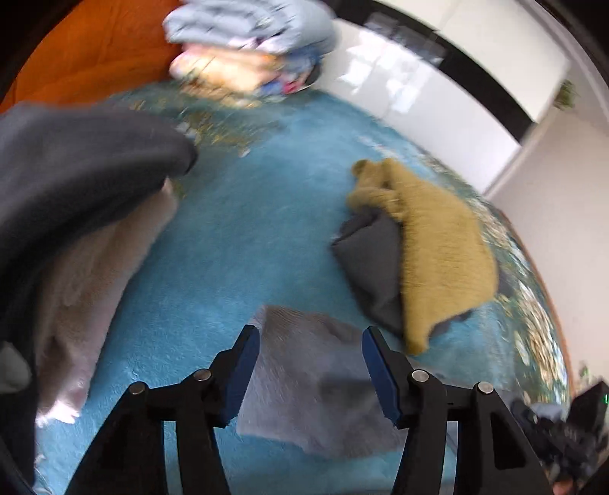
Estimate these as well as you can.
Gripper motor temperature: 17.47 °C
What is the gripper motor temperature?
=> The gripper motor temperature is 17.47 °C.
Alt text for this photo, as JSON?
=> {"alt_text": "A two-fingered black gripper over a blue surface with loose and folded fabrics on it"}
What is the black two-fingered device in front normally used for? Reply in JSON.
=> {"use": "gripping and picking up objects"}
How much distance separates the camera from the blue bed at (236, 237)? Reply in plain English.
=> The depth is 24.0 cm.
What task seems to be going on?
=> Sorting or folding laundry
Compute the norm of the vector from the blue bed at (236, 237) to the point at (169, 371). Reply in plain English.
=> That's roughly 15.1 cm.
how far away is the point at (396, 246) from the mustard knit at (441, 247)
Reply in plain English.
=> Somewhere around 6.2 cm.
